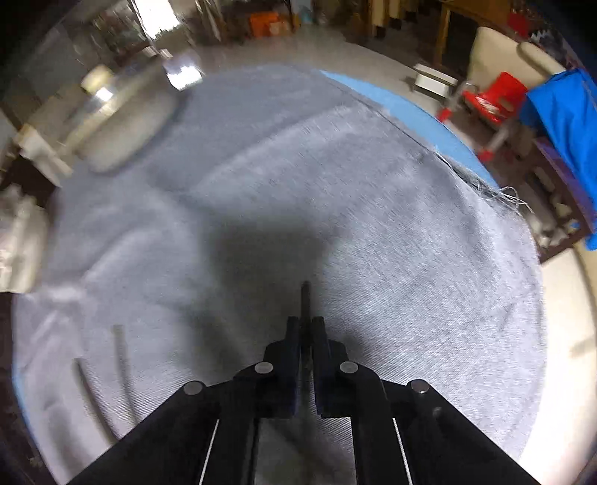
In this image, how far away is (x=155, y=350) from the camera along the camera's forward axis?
118mm

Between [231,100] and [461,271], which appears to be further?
[231,100]

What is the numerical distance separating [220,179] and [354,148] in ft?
0.336

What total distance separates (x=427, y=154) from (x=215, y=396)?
19.4cm

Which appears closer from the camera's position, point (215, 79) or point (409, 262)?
point (409, 262)

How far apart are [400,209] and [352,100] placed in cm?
13.4

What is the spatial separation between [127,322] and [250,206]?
12.4cm

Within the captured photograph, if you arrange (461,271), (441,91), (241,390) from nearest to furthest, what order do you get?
1. (241,390)
2. (461,271)
3. (441,91)

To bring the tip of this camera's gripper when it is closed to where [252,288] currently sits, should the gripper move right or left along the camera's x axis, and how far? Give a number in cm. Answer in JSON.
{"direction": "left", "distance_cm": 2.9}

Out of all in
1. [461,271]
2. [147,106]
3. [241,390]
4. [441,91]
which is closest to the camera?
[241,390]

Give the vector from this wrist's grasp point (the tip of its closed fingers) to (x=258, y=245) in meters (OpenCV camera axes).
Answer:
(-0.028, -0.047, 0.006)

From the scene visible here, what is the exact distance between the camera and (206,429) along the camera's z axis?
0.051 m

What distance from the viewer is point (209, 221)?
14.5cm

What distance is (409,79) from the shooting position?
1214 millimetres

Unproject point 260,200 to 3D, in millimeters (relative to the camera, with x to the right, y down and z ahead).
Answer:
(-28, -41, 146)

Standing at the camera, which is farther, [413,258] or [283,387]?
[413,258]

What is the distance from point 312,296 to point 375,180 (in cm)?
8.4

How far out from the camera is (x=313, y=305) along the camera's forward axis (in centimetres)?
11.9

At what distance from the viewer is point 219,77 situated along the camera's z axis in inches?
9.74

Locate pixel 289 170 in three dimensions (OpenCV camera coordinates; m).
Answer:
(-0.009, -0.063, 0.147)

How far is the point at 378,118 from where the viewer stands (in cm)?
16.3

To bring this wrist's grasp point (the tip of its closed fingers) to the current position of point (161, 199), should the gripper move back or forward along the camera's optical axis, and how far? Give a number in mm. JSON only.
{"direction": "forward", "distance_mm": 31}

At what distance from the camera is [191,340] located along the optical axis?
119mm

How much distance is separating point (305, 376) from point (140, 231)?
0.539 ft

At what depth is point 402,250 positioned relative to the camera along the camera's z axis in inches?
4.73

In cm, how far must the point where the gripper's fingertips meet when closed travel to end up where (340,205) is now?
7.4

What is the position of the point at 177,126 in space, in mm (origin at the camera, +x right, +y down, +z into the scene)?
(-146, -159, 203)
